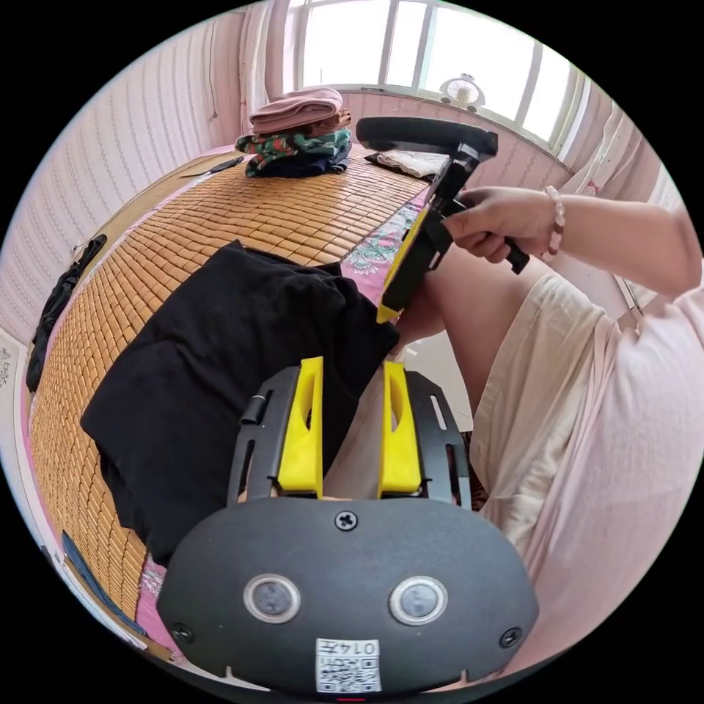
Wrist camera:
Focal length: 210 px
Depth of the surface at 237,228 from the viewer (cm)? 34.1 cm.
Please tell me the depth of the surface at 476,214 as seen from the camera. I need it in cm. 13.0 cm.
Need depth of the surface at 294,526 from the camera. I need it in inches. 1.7 in.
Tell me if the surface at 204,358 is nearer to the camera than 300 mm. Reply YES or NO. YES.
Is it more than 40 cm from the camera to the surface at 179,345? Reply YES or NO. NO.
